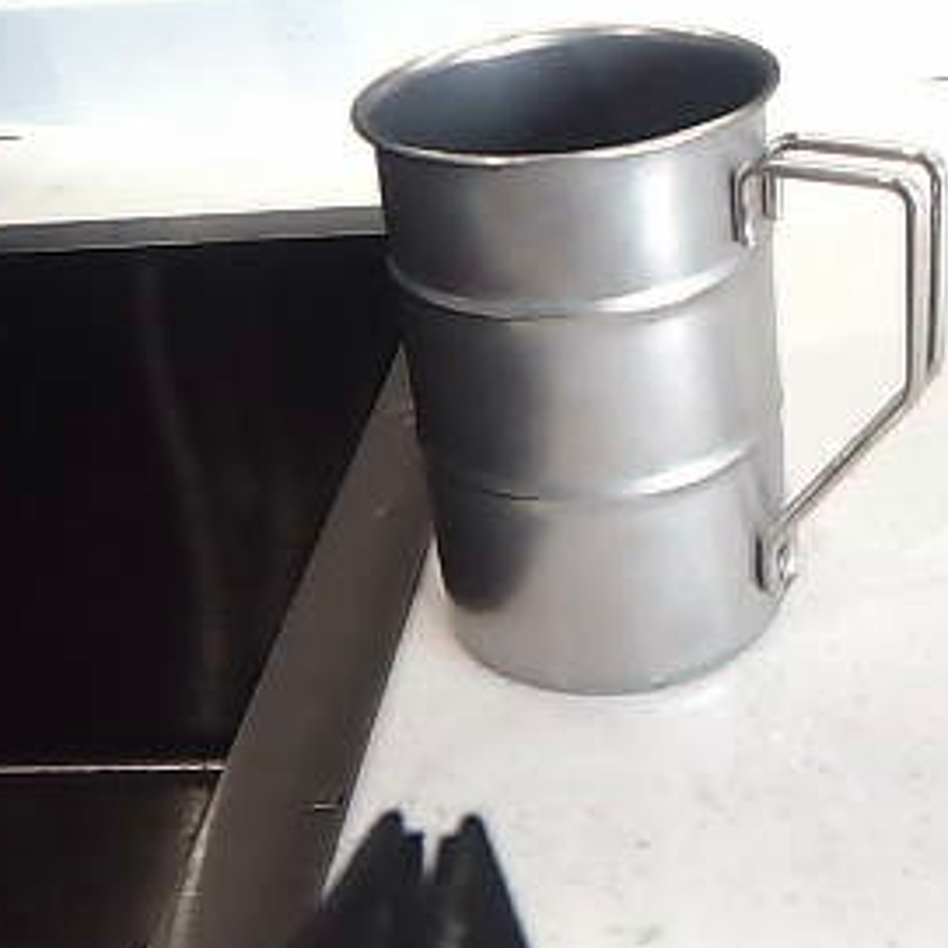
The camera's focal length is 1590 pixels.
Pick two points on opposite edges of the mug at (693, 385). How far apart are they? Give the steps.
Actual size ≈ 11.9 cm
Opposite edges: (623, 26), (745, 644)
Size in the image = √((745 − 623)² + (644 − 26)²) = 630 px
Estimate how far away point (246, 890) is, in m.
0.254
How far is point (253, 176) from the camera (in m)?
0.567
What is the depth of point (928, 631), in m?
0.300
